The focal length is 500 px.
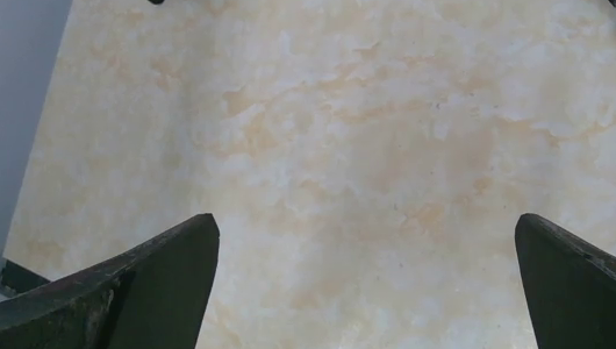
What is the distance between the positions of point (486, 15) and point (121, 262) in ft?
1.164

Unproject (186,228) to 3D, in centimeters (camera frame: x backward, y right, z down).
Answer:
(-13.2, -3.0, 1.3)

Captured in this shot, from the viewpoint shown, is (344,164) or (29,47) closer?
(344,164)

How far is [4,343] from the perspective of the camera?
2.75 inches

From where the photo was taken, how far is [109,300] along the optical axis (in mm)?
94

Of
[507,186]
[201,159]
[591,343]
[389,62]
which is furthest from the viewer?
[201,159]

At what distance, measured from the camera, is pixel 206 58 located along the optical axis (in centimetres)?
54.5

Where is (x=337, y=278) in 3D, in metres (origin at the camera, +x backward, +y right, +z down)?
(-0.424, 0.026, 0.086)

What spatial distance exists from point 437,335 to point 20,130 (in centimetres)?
63.7

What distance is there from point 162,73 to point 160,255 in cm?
49.9

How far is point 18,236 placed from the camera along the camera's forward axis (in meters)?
0.685

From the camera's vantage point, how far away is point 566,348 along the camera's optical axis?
0.106m

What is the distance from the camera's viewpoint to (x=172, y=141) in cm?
55.5

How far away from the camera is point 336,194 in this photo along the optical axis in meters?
0.435

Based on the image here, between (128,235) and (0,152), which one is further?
(0,152)

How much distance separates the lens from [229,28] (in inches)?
20.98

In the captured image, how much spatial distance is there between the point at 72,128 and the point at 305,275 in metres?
0.382

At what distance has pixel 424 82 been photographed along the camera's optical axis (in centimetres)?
40.2

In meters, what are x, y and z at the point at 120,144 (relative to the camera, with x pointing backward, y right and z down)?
(-0.601, -0.209, -0.034)

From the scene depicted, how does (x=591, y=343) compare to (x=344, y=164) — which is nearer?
(x=591, y=343)

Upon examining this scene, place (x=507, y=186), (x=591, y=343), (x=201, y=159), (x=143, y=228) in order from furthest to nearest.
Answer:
(x=143, y=228)
(x=201, y=159)
(x=507, y=186)
(x=591, y=343)

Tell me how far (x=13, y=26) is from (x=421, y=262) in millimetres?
627

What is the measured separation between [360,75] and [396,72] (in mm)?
34
